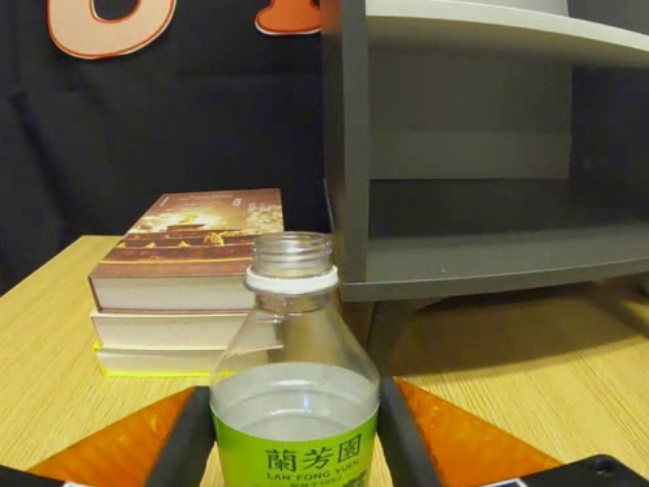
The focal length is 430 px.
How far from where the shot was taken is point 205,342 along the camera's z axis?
380 millimetres

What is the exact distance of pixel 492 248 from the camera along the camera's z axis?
0.330 m

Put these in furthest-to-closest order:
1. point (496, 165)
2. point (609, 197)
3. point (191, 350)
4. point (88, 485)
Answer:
point (496, 165)
point (609, 197)
point (191, 350)
point (88, 485)

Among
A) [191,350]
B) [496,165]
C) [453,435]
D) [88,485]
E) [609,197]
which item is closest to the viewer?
[88,485]

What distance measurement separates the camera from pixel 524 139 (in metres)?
0.508

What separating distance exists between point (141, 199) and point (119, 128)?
0.518ft

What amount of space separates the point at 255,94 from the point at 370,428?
2.051ft

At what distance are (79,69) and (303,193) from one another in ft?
1.657

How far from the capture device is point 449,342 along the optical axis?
1.351ft

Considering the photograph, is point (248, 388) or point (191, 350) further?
point (191, 350)

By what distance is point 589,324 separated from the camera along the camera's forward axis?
1.348ft

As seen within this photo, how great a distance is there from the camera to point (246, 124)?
2.152 ft

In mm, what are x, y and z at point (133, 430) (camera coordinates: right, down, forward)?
(-57, 68, 107)

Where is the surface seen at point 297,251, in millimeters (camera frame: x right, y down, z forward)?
(-9, 3, 132)

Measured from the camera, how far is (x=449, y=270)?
29.8cm

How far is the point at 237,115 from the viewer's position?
25.59 inches

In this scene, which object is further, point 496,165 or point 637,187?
point 496,165

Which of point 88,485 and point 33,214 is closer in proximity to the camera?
point 88,485

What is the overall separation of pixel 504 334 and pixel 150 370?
36.8cm

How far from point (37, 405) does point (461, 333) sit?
43.8 centimetres

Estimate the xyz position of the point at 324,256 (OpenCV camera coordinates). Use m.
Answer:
(0.000, 0.005, 0.136)

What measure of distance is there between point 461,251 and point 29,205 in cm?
88.1

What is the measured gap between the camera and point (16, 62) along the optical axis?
610 mm
